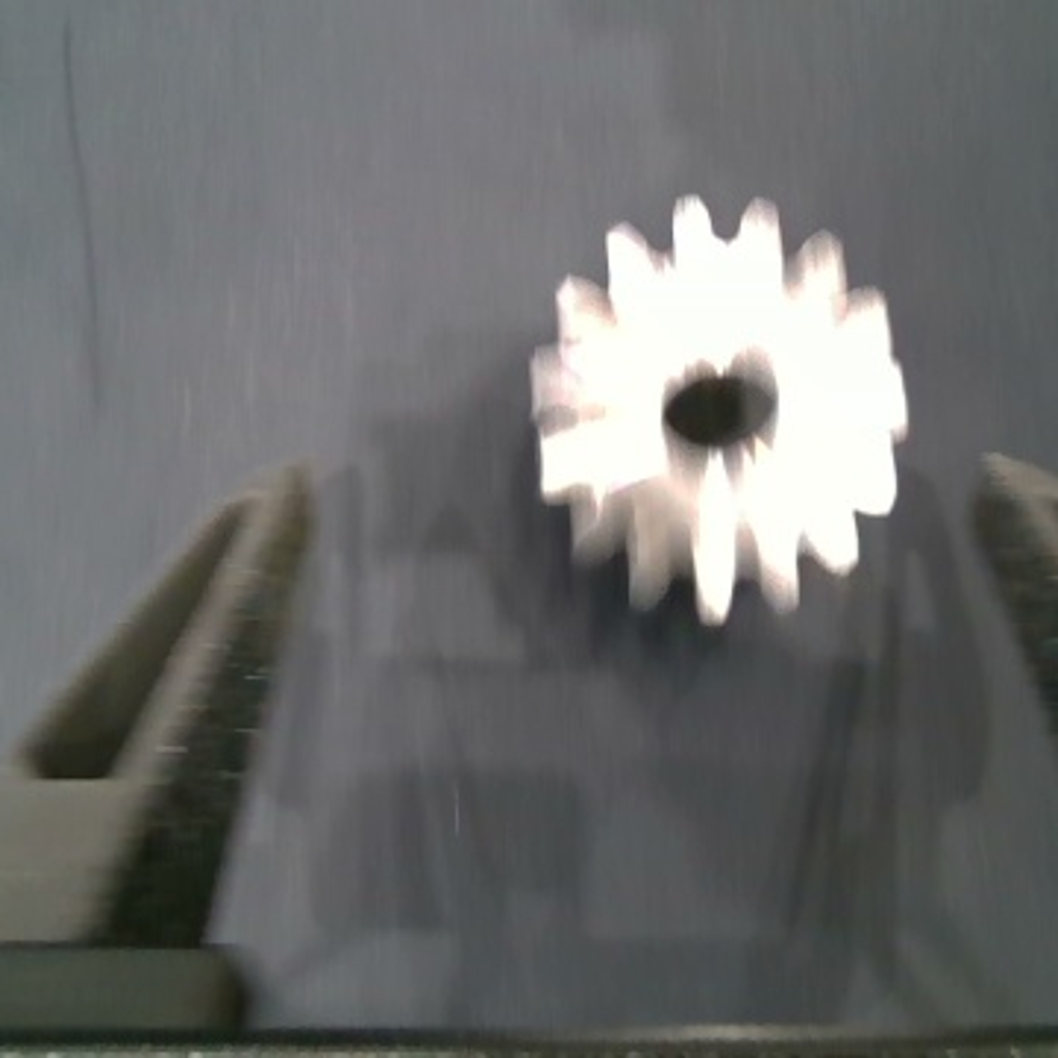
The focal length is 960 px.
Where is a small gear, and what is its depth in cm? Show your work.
Pixel: (680, 351)
Opposite edges: (538, 427), (903, 389)
Apparent size = sqrt((903 - 538)^2 + (427 - 389)^2) = 367 px
Actual size ≈ 5.4 cm
Depth = focal length * actual size / apparent size = 960 * 5.4 / 367 = 14.1 cm
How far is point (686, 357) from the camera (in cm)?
13.3
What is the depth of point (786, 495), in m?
0.134
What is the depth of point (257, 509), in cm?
10.8
